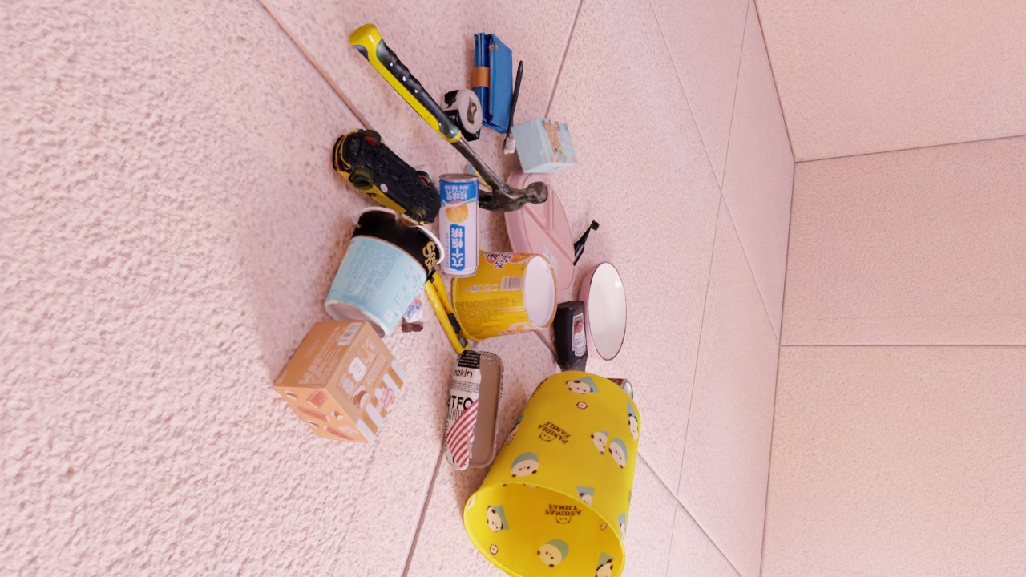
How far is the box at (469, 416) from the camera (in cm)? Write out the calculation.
Edges: (474, 349), (463, 470)
Real size: about 16.7 cm
Size in the image = sqrt((474 - 463)^2 + (470 - 349)^2) = 121 px
Focal length: about 740 px
Depth = focal length * real size / size in the image = 740 * 16.7 / 121 = 102.1 cm
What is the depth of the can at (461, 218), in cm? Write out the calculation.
Edges: (459, 173), (458, 277)
Real size: about 13.9 cm
Size in the image = sqrt((459 - 458)^2 + (277 - 173)^2) = 104 px
Depth = focal length * real size / size in the image = 740 * 13.9 / 104 = 98.9 cm
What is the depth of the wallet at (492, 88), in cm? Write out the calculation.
Edges: (495, 34), (490, 128)
Real size: about 14.3 cm
Size in the image = sqrt((495 - 490)^2 + (128 - 34)^2) = 94 px
Depth = focal length * real size / size in the image = 740 * 14.3 / 94 = 112.6 cm
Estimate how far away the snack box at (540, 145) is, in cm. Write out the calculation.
Edges: (535, 117), (552, 172)
Real size: about 9.4 cm
Size in the image = sqrt((552 - 535)^2 + (172 - 117)^2) = 58 px
Depth = focal length * real size / size in the image = 740 * 9.4 / 58 = 119.9 cm
